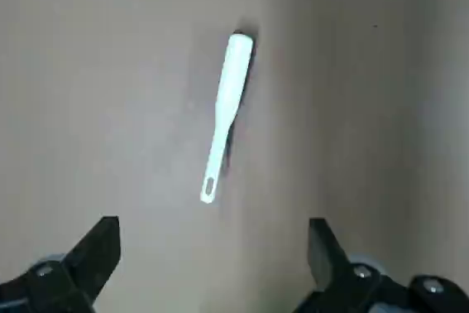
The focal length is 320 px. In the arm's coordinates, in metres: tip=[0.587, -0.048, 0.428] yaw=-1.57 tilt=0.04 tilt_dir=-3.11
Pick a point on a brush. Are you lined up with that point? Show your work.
Brush: at (226, 109)
Where the gripper would land: (231, 110)
Offset right in the image ≈ -0.009 m
Offset up in the image ≈ 0.000 m
Image right, in the arm's axes = (cos(yaw), sin(yaw)) = (cos(-1.57), sin(-1.57)) = (0.001, -1.000)
Image up, in the arm's axes = (-sin(yaw), cos(yaw)) = (1.000, 0.001)
Move = offset right × image right + offset up × image up = -0.009 × (0.001, -1.000) + 0.000 × (1.000, 0.001) = (0.000, 0.009) m
Goal = tip + move = (0.587, -0.048) + (0.000, 0.009) = (0.587, -0.039) m
Distance to move = √(0.000² + 0.009²) = 0.009 m
Lined up (within 0.02 m)? 0.009 < 0.02, so yes
